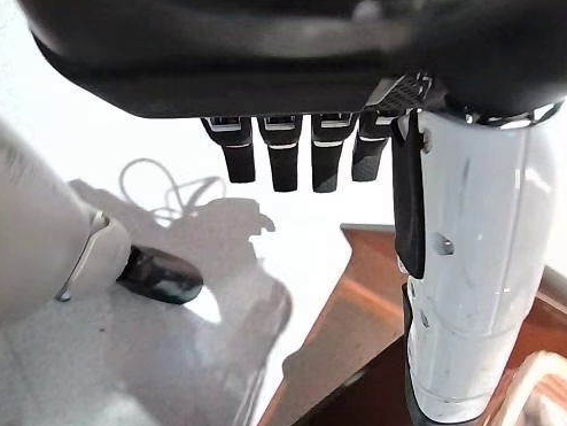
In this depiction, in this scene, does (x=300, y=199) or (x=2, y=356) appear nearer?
(x=2, y=356)

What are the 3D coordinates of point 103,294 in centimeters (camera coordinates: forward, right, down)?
(49.8, -23.6, 10.8)

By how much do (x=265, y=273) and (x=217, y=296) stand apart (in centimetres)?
7.8

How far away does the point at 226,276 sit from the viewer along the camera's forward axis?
0.545 metres

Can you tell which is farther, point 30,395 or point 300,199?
point 300,199

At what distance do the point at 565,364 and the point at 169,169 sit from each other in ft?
1.640

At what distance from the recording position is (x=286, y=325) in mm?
556

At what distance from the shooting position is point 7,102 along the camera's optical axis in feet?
1.675

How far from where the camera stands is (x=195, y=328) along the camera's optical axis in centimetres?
52.2

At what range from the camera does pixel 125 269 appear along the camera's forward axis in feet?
1.587

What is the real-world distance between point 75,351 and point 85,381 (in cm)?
4.0

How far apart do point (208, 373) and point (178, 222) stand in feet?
0.707

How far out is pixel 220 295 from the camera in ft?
1.766

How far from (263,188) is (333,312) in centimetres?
22.5

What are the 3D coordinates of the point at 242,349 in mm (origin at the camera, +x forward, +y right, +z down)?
(533, -58, 197)

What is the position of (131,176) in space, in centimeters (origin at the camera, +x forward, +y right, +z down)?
(53.4, -21.4, -5.1)

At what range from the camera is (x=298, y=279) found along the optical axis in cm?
57.4

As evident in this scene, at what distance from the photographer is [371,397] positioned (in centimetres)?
32.3

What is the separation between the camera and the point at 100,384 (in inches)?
18.92

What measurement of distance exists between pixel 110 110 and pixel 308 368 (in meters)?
0.473
